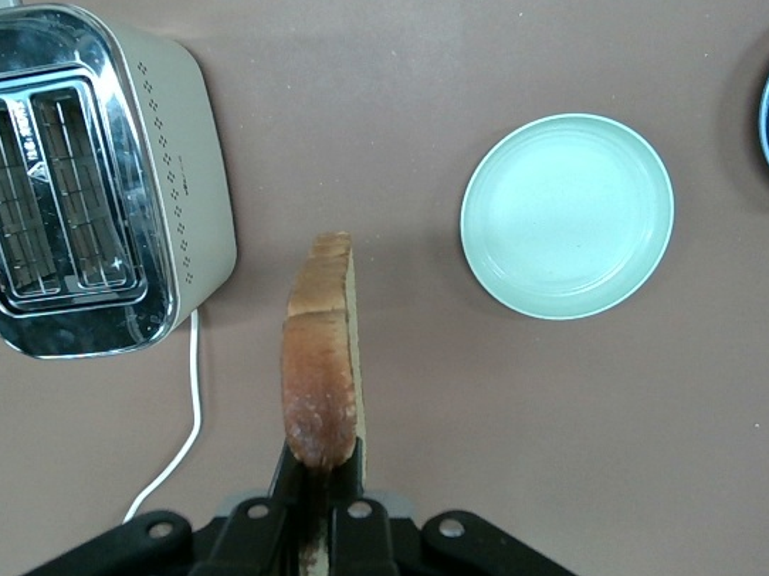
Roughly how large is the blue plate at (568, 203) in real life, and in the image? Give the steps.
Actual size: about 19.8 cm
Edge pixels: (461, 216), (673, 216)
Apparent size = 673 - 461 = 212 px
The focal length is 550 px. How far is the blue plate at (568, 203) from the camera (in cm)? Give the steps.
Depth = focal length * actual size / apparent size = 550 * 19.8 / 212 = 51.4 cm
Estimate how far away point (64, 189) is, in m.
0.395
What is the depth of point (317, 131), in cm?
53.9
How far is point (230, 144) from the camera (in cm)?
54.8
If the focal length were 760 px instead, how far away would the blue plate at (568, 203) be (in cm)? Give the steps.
Depth = focal length * actual size / apparent size = 760 * 19.8 / 212 = 71.0 cm
